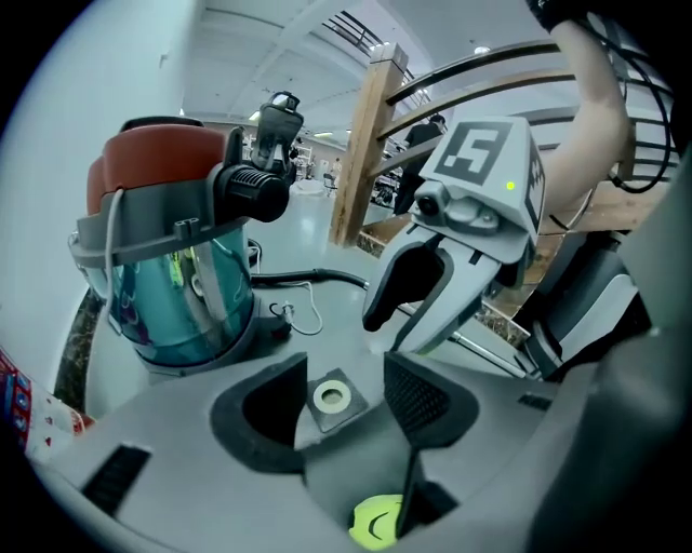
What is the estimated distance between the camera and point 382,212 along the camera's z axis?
10.597 feet

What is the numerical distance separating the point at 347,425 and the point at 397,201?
2409mm

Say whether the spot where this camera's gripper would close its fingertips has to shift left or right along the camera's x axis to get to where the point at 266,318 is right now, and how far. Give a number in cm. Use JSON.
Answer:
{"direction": "left", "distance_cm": 18.8}

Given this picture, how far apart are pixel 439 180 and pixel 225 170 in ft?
0.70

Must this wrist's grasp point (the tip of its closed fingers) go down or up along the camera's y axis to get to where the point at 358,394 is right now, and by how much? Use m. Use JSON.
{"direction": "down", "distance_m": 0.227}

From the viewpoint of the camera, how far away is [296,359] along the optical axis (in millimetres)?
80

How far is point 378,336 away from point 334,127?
255.94 inches

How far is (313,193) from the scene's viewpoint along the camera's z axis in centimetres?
354.5

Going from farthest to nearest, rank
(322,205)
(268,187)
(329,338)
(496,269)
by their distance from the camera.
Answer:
1. (322,205)
2. (329,338)
3. (268,187)
4. (496,269)

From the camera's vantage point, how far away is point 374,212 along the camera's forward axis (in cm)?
297.2

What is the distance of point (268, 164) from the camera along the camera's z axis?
1.36 meters

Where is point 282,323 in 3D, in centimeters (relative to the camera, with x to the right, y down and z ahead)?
(-15.5, 11.9, 38.7)

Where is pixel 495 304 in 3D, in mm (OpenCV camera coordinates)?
(721, 134, 614)

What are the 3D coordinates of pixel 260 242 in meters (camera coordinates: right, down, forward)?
(-0.483, -0.193, 0.866)

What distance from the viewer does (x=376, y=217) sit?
8.296 feet

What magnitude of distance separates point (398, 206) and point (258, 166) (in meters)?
1.78

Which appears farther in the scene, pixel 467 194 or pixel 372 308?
pixel 372 308

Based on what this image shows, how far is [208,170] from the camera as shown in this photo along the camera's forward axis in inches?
5.49

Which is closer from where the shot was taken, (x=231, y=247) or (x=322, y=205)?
(x=231, y=247)

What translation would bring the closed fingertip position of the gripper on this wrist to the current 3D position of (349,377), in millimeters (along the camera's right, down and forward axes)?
(5, 199, 260)

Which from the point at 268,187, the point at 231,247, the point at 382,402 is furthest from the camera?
the point at 382,402

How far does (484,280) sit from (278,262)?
2.474 ft

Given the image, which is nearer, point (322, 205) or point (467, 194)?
point (467, 194)

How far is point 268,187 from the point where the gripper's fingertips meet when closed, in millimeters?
162

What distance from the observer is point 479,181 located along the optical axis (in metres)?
0.08

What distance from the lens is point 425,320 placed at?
0.10m

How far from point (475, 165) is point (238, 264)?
12.90 inches
